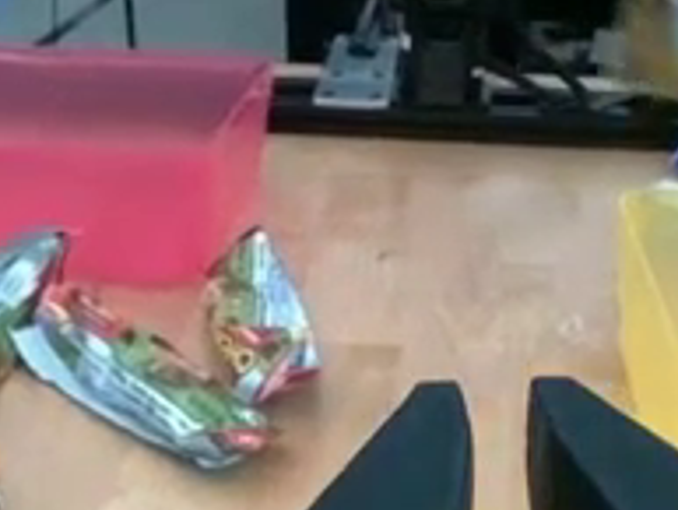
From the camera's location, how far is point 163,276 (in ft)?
1.82

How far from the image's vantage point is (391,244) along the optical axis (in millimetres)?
609

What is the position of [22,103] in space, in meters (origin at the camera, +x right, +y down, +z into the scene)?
(-0.195, -0.094, 0.711)

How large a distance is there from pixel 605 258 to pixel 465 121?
19.7 centimetres

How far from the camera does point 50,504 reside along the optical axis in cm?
39.5

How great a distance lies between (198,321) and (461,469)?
44.3cm

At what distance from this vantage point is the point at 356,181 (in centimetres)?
69.6

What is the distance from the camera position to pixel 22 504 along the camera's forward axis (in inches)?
15.56

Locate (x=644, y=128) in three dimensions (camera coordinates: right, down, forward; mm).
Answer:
(203, -84, 745)

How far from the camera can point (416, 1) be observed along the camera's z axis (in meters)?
0.74

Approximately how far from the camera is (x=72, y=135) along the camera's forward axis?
2.336 feet

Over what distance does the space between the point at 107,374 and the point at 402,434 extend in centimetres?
36.3

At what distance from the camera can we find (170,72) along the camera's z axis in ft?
2.26

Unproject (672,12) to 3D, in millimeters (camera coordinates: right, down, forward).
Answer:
(131, -95, 438)

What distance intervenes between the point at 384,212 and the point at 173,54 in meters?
0.17

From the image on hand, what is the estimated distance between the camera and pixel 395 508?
0.254 feet
